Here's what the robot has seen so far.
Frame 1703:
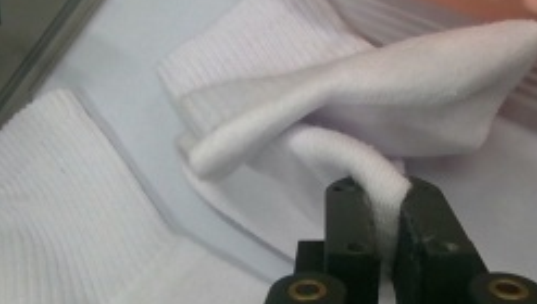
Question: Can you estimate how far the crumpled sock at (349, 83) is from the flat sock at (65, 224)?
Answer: 14.6 centimeters

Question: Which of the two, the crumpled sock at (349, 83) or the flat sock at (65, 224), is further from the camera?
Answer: The flat sock

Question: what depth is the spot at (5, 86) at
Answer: 25.0 centimeters

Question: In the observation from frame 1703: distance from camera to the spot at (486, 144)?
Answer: 14.1 centimeters

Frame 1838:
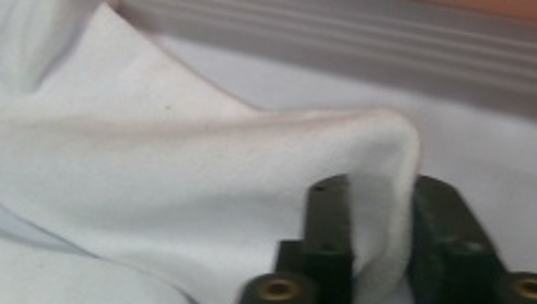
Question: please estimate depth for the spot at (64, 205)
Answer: 16.5 centimeters

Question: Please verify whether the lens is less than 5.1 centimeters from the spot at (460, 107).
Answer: No

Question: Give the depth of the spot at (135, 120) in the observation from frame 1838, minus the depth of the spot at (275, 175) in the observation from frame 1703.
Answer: 3.4 centimeters

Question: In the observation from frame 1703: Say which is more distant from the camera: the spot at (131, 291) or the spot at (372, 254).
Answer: The spot at (131, 291)

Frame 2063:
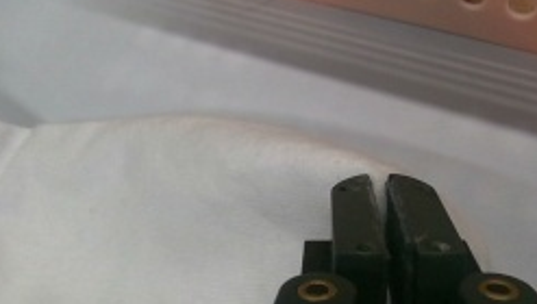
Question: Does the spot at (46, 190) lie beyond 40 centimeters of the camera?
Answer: No

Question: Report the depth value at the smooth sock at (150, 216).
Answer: 16.0 centimeters

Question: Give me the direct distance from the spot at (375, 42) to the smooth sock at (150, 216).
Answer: 10.0 centimeters

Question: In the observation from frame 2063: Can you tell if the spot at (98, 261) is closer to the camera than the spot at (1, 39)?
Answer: Yes

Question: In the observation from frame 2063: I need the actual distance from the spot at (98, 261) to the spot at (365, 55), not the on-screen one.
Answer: 11.6 centimeters

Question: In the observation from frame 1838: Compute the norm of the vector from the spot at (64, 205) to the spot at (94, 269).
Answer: 2.5 centimeters

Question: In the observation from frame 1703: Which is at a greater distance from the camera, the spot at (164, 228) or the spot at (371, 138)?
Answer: The spot at (164, 228)

